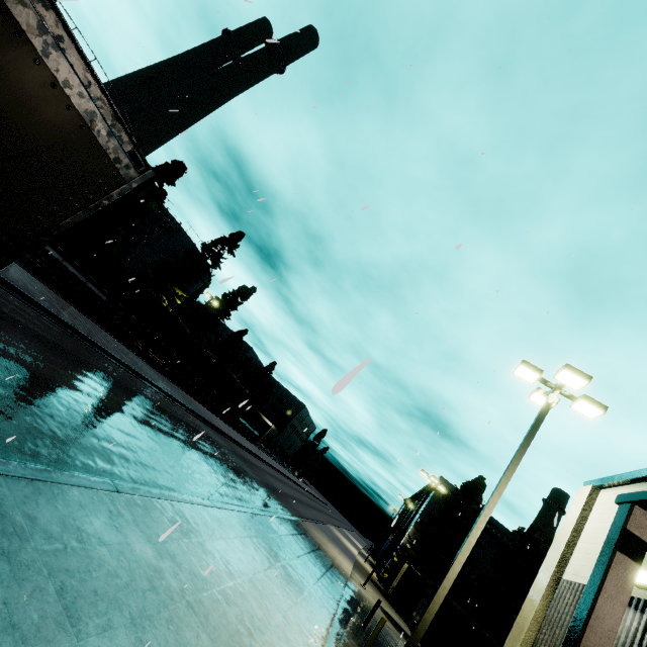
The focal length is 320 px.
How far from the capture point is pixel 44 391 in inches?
332

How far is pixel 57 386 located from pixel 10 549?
6964mm

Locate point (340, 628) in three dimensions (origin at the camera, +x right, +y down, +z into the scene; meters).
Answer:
(0.63, 11.45, 12.15)

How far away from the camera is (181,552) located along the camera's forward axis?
6777 millimetres

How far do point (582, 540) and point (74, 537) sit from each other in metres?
10.7

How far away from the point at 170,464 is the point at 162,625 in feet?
26.1

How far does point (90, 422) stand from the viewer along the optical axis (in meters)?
9.20

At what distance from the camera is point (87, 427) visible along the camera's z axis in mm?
8773

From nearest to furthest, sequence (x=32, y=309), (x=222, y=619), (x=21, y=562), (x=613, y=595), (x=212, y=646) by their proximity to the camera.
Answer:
(x=613, y=595), (x=21, y=562), (x=212, y=646), (x=222, y=619), (x=32, y=309)

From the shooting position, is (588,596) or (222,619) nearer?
(588,596)

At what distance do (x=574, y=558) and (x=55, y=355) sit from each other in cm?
1649

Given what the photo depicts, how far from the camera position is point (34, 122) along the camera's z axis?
1.97 meters

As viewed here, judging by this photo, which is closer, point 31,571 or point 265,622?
point 31,571

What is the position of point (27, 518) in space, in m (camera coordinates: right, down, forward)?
(-3.92, 2.58, 4.29)

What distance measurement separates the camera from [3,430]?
5.85 m

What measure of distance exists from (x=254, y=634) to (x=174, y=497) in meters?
3.80

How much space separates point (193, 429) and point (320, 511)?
48.9 metres

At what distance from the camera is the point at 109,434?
961 cm

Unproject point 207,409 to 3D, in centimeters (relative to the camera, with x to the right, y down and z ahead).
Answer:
(-1412, 1055, 3947)

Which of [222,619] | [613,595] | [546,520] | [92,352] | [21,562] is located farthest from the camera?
[546,520]

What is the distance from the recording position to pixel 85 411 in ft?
31.2

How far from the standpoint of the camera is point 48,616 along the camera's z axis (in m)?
3.46

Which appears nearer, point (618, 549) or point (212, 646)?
point (618, 549)
